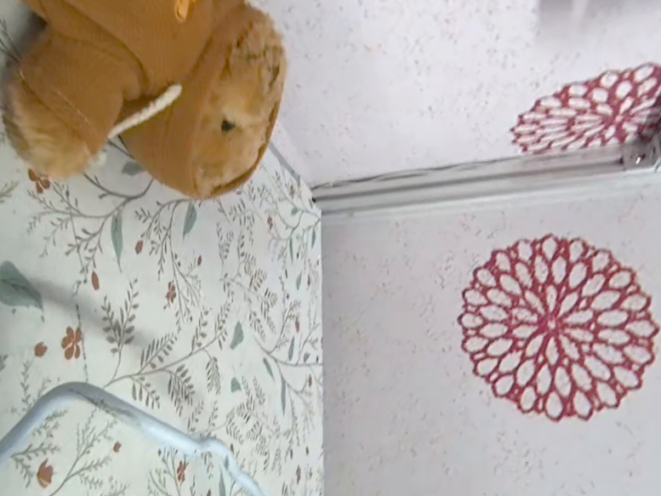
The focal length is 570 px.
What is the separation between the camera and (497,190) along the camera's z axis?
0.771 m

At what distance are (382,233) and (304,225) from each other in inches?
8.45

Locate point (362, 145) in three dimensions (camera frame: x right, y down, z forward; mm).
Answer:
(33, -120, 721)

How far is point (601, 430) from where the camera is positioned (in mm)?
704

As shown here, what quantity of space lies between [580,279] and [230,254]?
484mm

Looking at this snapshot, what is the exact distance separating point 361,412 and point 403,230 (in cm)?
23.8

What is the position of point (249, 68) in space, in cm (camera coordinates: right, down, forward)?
(-4.5, -8.9, 29.9)

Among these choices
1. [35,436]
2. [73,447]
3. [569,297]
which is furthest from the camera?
[569,297]

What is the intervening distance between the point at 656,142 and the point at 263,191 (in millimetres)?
475

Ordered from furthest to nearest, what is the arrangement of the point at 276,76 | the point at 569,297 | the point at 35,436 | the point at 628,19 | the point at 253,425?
the point at 569,297 > the point at 628,19 > the point at 253,425 > the point at 276,76 > the point at 35,436

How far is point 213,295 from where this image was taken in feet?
1.358

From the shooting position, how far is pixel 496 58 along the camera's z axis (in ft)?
1.878

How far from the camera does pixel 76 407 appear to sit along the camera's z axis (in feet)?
0.868

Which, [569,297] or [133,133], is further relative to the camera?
[569,297]

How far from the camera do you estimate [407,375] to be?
30.33 inches

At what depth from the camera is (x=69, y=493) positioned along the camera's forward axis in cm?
25.5

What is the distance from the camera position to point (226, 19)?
0.975 ft

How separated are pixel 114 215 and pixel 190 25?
0.345 feet

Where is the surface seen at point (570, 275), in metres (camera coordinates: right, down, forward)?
(0.284, 0.031, 0.753)

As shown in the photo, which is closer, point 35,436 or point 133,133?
point 35,436

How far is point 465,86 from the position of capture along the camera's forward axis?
2.014 feet

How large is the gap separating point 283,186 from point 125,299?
285 mm
